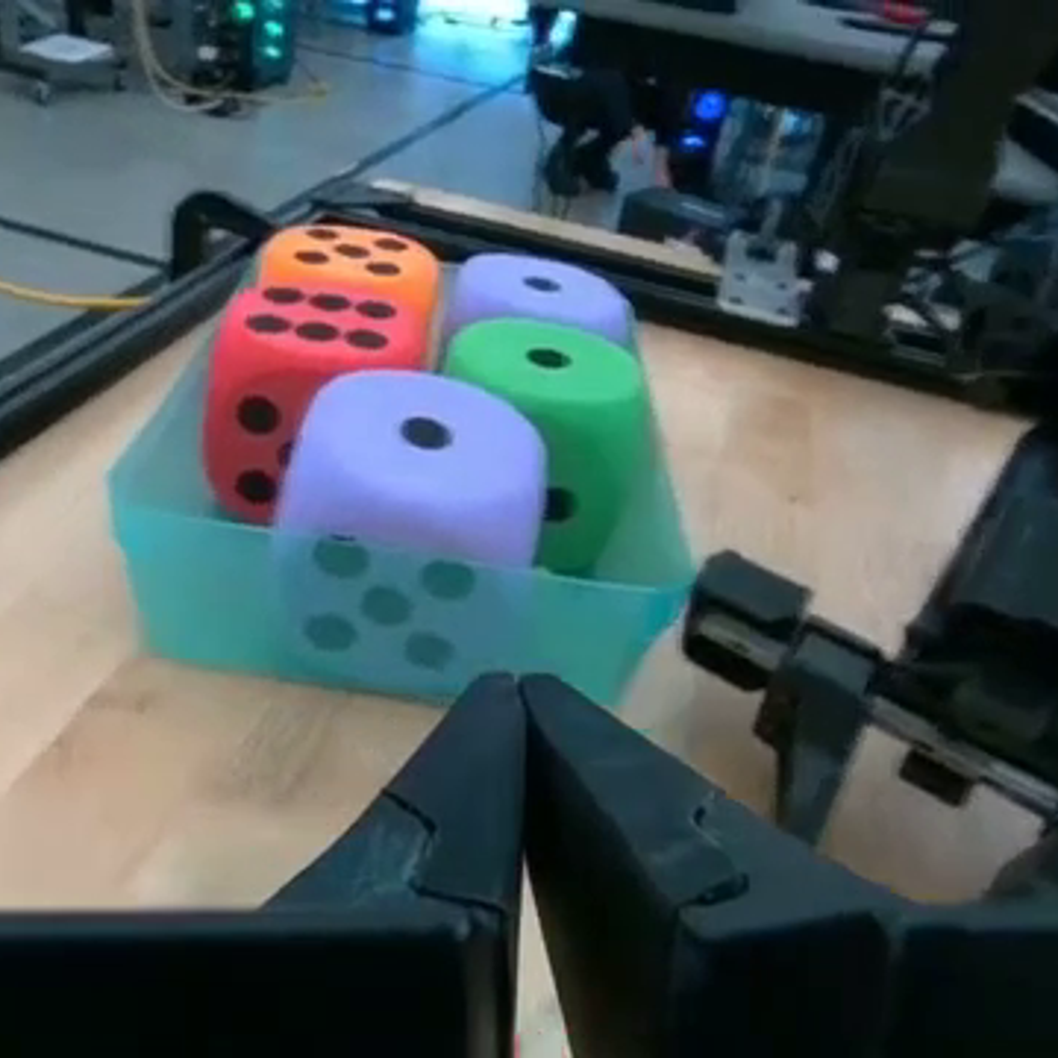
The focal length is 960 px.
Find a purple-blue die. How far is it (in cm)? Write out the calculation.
Location: (509, 289)
Edges: (451, 301), (627, 301)
Apparent span = 627 − 451 = 176 px
Real span ≈ 7.9 cm
Distance from the camera = focal length × real span / apparent span = 960 × 7.9 / 176 = 43.1 cm
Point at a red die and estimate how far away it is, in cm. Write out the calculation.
Location: (307, 333)
Edges: (202, 454), (371, 294)
Apparent span = √((371 − 202)² + (454 − 294)²) = 233 px
Real span ≈ 9.4 cm
Distance from the camera = focal length × real span / apparent span = 960 × 9.4 / 233 = 38.7 cm
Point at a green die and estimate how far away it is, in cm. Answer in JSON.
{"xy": [568, 377], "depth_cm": 35.6}
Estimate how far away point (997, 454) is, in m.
0.541
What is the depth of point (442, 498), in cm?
27.7
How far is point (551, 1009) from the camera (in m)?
0.237
